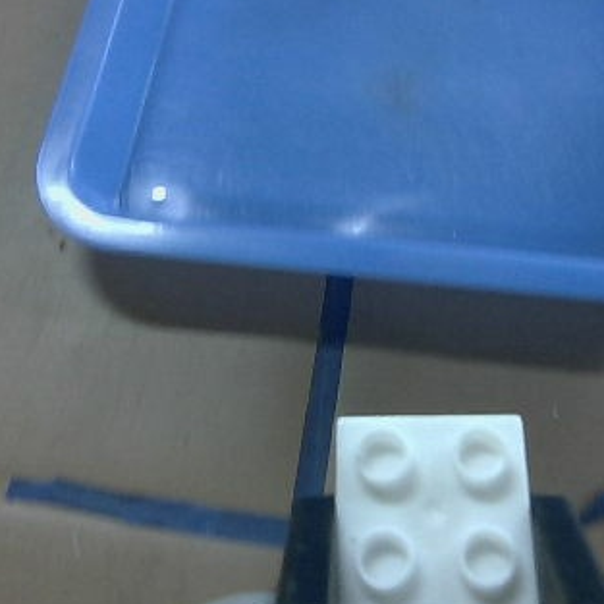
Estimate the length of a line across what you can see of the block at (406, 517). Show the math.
Real size ≈ 3.1 cm
Endpoints: (336, 517), (529, 517)
Size in the image = 529 - 336 = 193 px
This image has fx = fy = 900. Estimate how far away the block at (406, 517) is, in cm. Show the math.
Depth = focal length * real size / size in the image = 900 * 3.1 / 193 = 14.5 cm
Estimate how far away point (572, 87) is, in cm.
38.5
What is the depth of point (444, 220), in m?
0.353
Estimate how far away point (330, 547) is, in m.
0.140
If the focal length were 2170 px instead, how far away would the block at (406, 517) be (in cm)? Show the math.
Depth = focal length * real size / size in the image = 2170 * 3.1 / 193 = 34.9 cm
